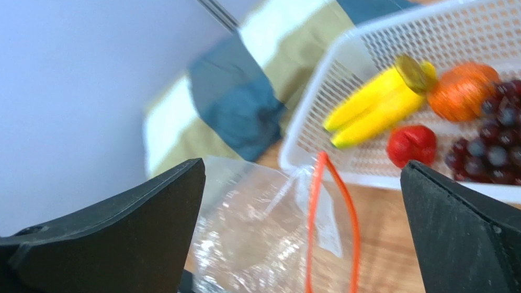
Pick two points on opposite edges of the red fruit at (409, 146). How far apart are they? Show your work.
Physical size ≈ 6.2 cm
Opposite edges: (386, 148), (436, 144)
Size in the image = √((436 - 386)² + (148 - 144)²) = 50 px
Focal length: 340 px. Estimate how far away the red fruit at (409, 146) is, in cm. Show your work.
Distance from the camera = focal length · physical size / size in the image = 340 · 6.2 / 50 = 42.2 cm
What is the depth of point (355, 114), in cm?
49.9
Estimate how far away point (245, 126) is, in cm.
66.0
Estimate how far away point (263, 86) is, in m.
0.640
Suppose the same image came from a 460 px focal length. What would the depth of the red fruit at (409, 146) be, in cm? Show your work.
Distance from the camera = focal length · physical size / size in the image = 460 · 6.2 / 50 = 57.0 cm
